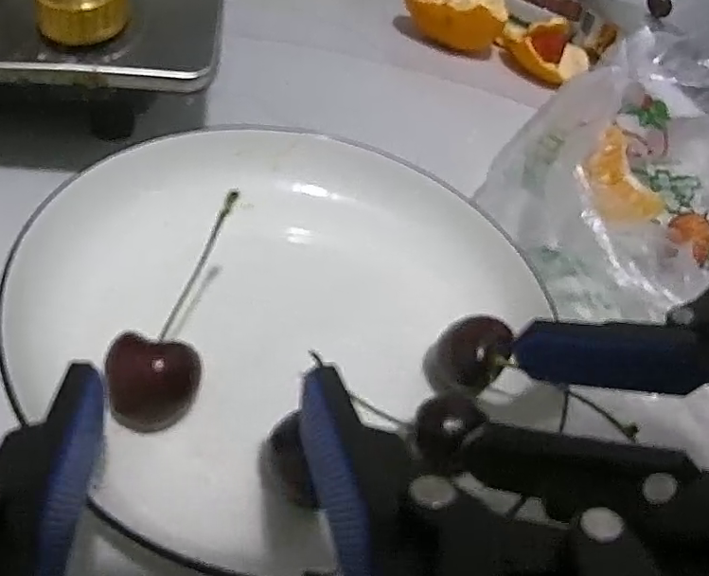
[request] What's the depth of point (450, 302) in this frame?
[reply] 22.7 cm.
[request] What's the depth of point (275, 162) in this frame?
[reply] 23.7 cm.
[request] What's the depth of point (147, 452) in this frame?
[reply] 15.3 cm.
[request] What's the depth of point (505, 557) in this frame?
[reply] 7.8 cm.
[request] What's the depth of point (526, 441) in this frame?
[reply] 12.4 cm.
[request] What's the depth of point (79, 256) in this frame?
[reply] 18.0 cm.
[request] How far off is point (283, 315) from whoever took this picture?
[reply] 20.6 cm.
